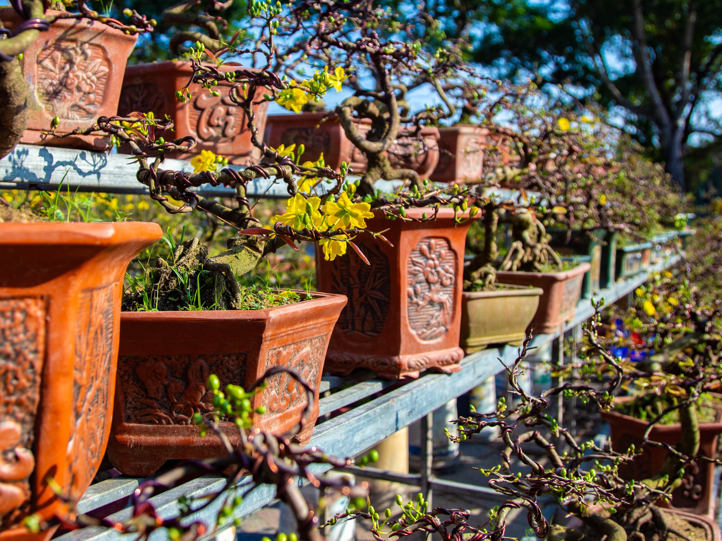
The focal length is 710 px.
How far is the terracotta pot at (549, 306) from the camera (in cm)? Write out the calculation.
Endpoints: (497, 272), (587, 271)
Real size ≈ 29.7 cm
Size in pixels = sqrt((587 - 497)^2 + (272 - 271)^2) = 90 px
Distance = focal length * real size / size in pixels = 710 * 29.7 / 90 = 234.3 cm
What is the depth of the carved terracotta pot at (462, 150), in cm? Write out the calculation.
Endpoints: (428, 178), (481, 178)
Real size ≈ 21.8 cm
Size in pixels = 481 - 428 = 53 px
Distance = focal length * real size / size in pixels = 710 * 21.8 / 53 = 292.0 cm
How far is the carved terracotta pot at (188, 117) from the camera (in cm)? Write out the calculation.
Endpoints: (118, 102), (266, 124)
Real size ≈ 39.2 cm
Size in pixels = sqrt((266 - 118)^2 + (124 - 102)^2) = 150 px
Distance = focal length * real size / size in pixels = 710 * 39.2 / 150 = 185.5 cm
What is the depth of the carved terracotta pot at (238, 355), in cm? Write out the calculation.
Endpoints: (112, 464), (344, 297)
Real size ≈ 40.0 cm
Size in pixels = sqrt((344 - 112)^2 + (464 - 297)^2) = 286 px
Distance = focal length * real size / size in pixels = 710 * 40.0 / 286 = 99.3 cm
